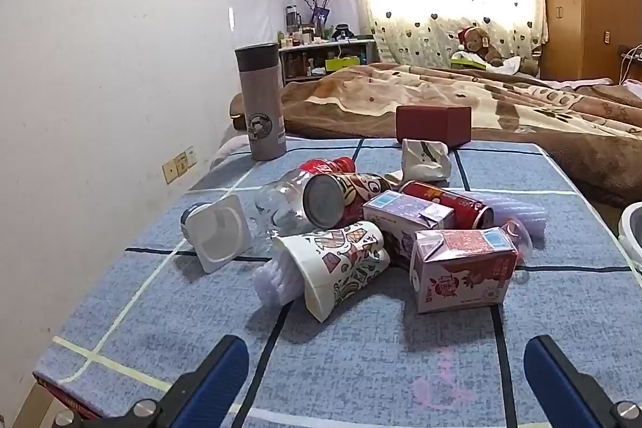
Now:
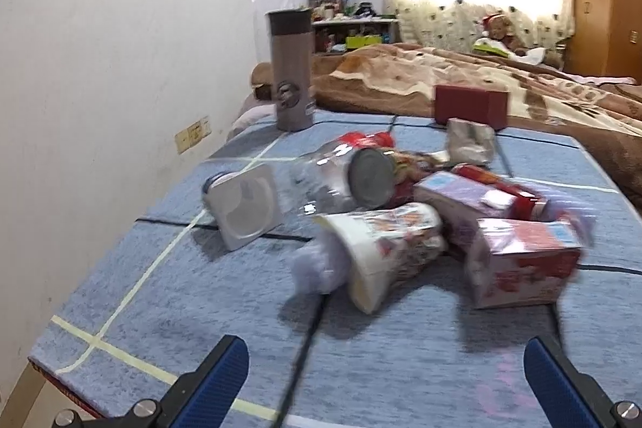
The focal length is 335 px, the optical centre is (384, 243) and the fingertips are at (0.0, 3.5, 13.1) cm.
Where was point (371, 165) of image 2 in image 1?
[324, 190]
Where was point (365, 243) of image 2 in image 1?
[312, 260]
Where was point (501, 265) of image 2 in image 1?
[435, 272]
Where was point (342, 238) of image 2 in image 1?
[293, 257]
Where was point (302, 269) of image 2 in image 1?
[263, 285]
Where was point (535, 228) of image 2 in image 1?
[470, 236]
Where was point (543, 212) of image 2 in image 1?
[483, 220]
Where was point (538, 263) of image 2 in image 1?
[472, 268]
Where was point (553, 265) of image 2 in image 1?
[488, 269]
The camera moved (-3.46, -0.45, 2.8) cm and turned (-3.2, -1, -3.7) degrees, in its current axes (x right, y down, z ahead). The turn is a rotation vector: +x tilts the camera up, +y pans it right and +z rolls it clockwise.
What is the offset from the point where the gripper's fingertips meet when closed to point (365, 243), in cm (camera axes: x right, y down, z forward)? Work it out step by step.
Match in image 1: (312, 260)
Lens distortion: small
Without the rotation = (312, 260) rotated by (3.2, 1, 3.7) degrees = (318, 237)
Shift in x = 318 - 365 = -47 px
Pixels from centre = 318 - 384 = -66 px
Depth = (focal length · move right - pixels from centre · move ahead) / shift = (335 · (-3.46) - (-66) · 2.8) / (-47) = (-1159.1 - (-184.8)) / (-47) = -974.3 / (-47) = 20.7 cm
Right of the camera = (x - centre x) · depth / focal length = (365 - 384) · 20.7 / 335 = -1.2 cm
Down from the camera = (y - centre y) · depth / focal length = (243 - 243) · 20.7 / 335 = 0.0 cm
Offset = (right, down, depth) - fingertips = (-1.2, 0.0, 20.7) - (0.0, 3.5, 13.1) = (-1.2, -3.5, 7.6) cm
Between the fingers? no
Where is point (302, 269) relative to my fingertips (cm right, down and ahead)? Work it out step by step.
Match in image 1: (263, 285)
Lens distortion: too large to triangulate
Depth by eye ≈ 20.5 cm
Right of the camera = (x - centre x) · depth / focal length = (302 - 384) · 20.5 / 335 = -5.0 cm
Down from the camera = (y - centre y) · depth / focal length = (269 - 243) · 20.5 / 335 = 1.6 cm
Offset = (right, down, depth) - fingertips = (-5.0, 1.6, 20.5) - (0.0, 3.5, 13.1) = (-5.0, -1.9, 7.4) cm
Between the fingers? no
